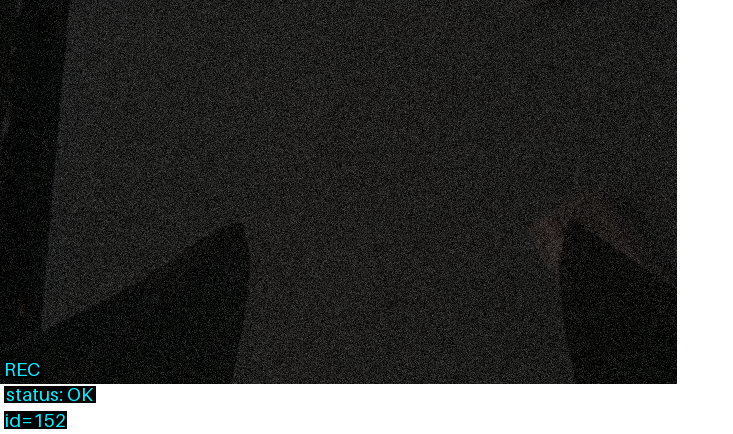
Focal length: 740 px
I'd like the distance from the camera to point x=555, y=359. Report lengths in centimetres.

26.7 cm

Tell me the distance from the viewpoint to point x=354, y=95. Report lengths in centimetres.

33.5 cm

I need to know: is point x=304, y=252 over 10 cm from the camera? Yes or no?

yes

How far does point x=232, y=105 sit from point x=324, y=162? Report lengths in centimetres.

6.1 cm

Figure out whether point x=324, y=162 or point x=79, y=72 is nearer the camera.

point x=324, y=162

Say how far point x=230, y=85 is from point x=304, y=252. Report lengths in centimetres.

9.7 cm

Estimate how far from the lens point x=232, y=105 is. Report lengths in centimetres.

36.2 cm

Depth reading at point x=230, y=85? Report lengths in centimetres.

36.6 cm

